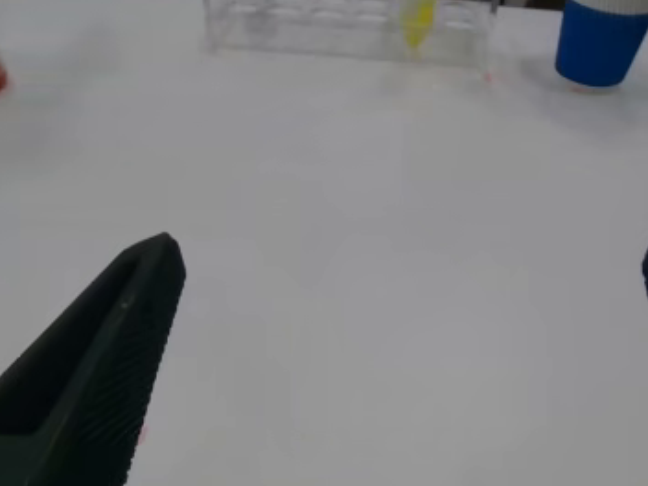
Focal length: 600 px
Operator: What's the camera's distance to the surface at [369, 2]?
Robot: 24.3 inches.
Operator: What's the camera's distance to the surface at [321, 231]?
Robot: 13.6 inches.
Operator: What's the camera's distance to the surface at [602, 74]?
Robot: 18.6 inches.
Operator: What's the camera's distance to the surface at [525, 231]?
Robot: 13.7 inches.
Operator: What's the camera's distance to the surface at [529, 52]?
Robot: 21.3 inches.
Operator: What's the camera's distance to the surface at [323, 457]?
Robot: 9.2 inches.
